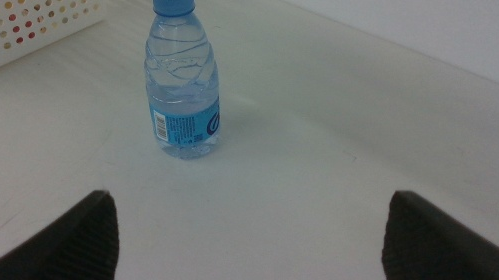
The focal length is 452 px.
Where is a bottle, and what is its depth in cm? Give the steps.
Location: (182, 84)
Edges: (144, 72), (217, 67)
Size in pixels = √((217 - 144)² + (72 - 67)²) = 73 px
Physical size ≈ 6.2 cm
Distance from the camera = focal length · physical size / size in pixels = 452 · 6.2 / 73 = 38.4 cm
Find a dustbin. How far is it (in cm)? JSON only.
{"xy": [0, 15], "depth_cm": 51.4}
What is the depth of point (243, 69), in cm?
55.5
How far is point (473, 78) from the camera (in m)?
0.54
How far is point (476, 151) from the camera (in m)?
0.45
